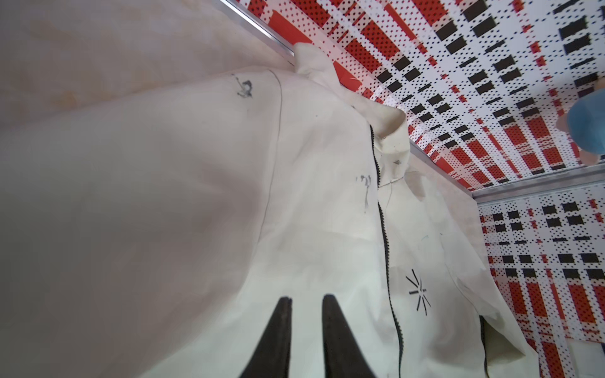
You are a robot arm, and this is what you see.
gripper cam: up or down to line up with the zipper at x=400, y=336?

down

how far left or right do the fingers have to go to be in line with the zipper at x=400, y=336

10.3 centimeters right

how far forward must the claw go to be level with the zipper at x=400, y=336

7.5 centimeters

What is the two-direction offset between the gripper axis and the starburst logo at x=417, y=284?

14.8 centimeters right, 14.8 centimeters down

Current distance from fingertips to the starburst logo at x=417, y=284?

25.0 centimeters

